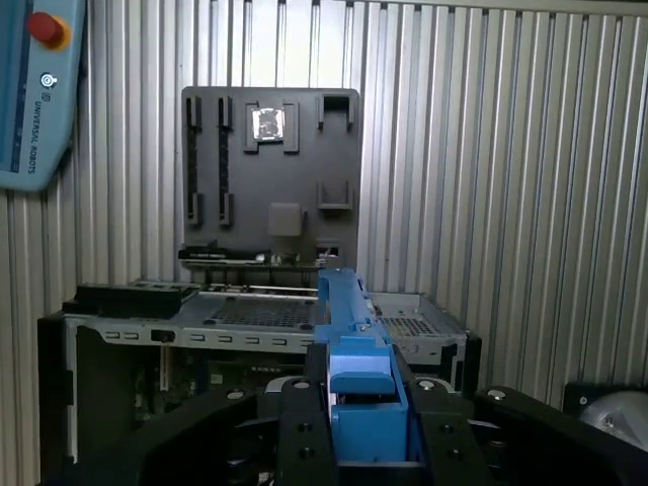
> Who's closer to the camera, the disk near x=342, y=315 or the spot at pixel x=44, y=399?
disk near x=342, y=315
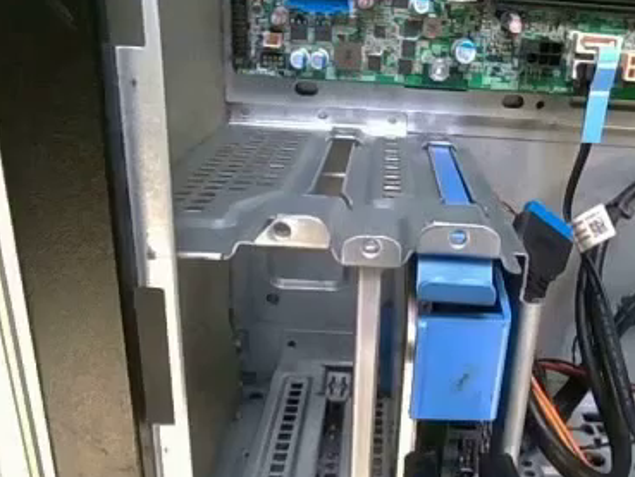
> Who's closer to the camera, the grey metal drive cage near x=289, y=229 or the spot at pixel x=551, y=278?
grey metal drive cage near x=289, y=229
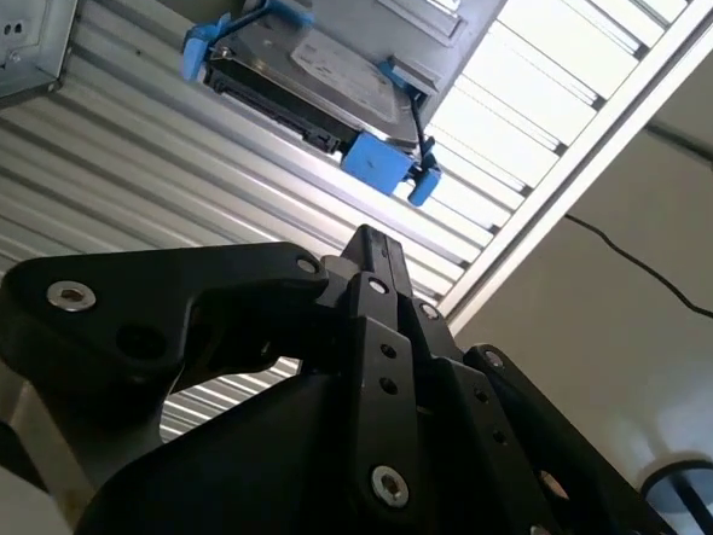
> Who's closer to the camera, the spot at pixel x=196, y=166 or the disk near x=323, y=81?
disk near x=323, y=81
